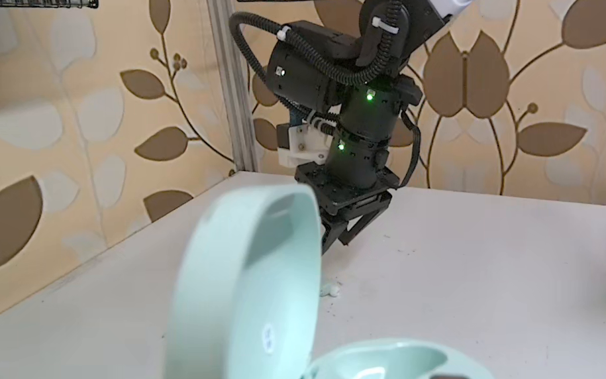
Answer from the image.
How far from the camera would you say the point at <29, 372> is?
51.4 cm.
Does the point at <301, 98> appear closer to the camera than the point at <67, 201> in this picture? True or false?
True.
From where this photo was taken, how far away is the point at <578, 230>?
55.9 cm.
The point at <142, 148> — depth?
80.3 cm.
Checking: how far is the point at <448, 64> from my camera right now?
72.4 cm.
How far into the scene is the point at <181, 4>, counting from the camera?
84.3 cm.
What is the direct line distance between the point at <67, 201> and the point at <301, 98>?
44.1 cm.
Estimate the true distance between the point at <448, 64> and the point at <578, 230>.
33.3 cm.
